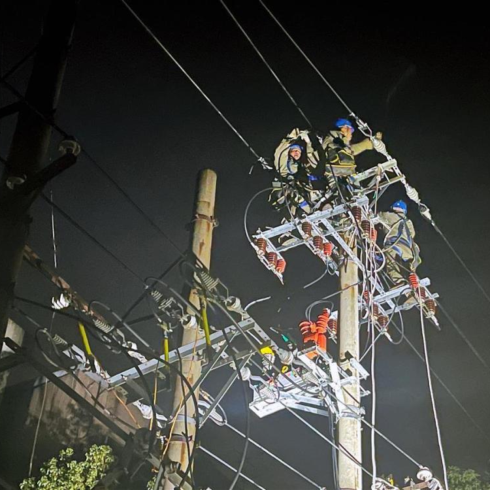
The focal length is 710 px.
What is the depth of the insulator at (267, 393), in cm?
828.9
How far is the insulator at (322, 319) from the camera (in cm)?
864.8
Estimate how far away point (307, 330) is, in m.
8.609
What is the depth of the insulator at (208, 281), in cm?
704.3
